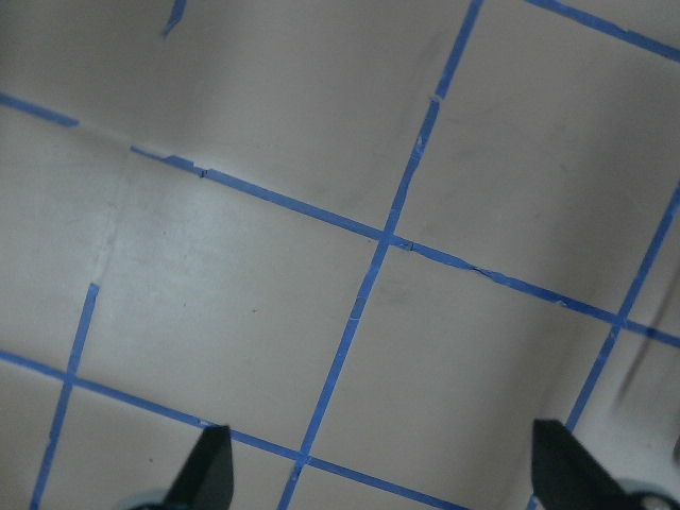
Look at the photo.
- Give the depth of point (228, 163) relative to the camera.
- Approx. 453 mm
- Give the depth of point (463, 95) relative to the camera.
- Approx. 441 mm
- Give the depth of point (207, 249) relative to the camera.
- Approx. 467 mm
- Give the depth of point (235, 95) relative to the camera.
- Approx. 443 mm
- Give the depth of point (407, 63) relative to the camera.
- Approx. 438 mm
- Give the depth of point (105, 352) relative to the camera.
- Approx. 484 mm
